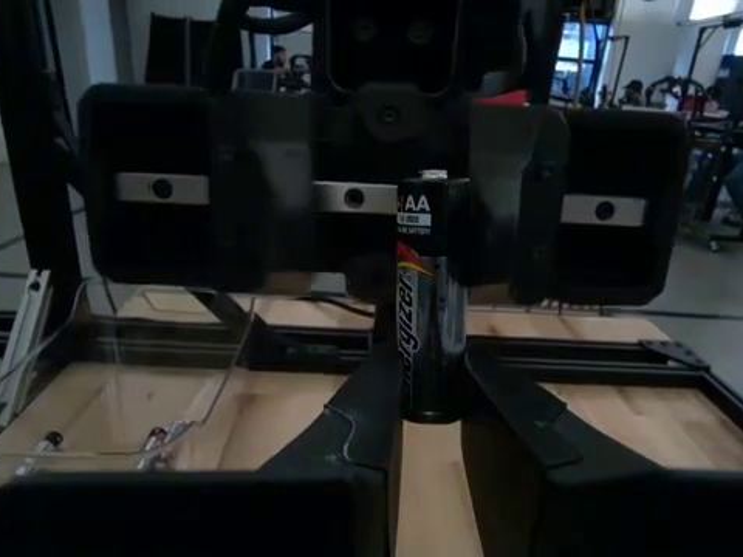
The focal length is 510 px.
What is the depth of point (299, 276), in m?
0.152
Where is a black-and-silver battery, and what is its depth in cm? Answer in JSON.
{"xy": [432, 294], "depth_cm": 9.6}
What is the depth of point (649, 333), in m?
0.686
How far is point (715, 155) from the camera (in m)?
4.311
